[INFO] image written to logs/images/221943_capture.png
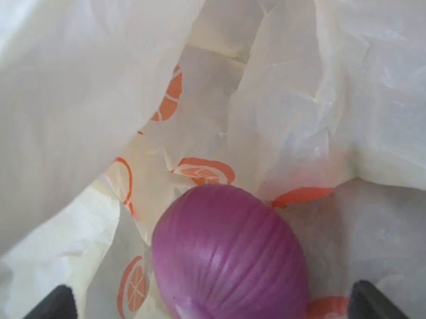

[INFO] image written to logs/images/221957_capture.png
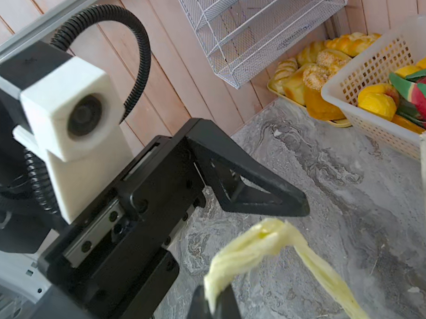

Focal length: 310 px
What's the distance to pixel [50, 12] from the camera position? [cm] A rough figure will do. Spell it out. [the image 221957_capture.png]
fifty-four centimetres
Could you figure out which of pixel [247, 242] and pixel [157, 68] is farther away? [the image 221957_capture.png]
pixel [157, 68]
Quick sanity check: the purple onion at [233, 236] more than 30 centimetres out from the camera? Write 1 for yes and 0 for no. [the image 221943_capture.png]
0
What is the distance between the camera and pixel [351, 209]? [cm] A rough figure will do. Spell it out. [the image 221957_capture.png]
fifty-one centimetres
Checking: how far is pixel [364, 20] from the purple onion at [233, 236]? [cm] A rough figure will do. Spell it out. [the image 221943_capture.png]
eight centimetres
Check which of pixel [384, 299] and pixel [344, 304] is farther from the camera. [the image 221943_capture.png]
pixel [344, 304]
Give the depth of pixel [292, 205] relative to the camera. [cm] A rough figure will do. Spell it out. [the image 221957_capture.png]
seventeen centimetres
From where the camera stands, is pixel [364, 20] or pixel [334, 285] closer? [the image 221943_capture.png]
pixel [364, 20]
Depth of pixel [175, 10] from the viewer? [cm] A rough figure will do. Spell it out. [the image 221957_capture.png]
sixty-six centimetres
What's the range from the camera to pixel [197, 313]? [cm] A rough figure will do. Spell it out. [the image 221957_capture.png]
eight centimetres
